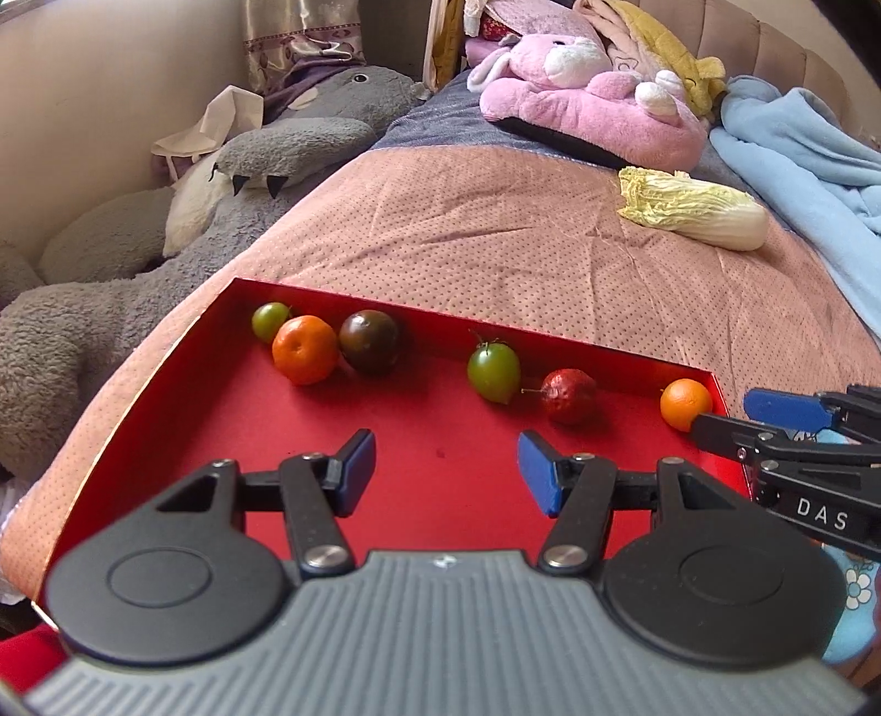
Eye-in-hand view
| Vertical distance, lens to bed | 20.7 centimeters |
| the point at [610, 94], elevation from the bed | 10.0 centimeters |
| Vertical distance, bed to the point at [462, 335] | 2.1 centimeters |
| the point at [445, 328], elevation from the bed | 2.3 centimeters |
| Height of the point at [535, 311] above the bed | 0.0 centimeters |
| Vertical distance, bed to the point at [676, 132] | 8.9 centimeters |
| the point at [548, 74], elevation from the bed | 9.7 centimeters |
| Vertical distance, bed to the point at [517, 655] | 15.3 centimeters |
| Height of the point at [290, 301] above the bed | 2.1 centimeters |
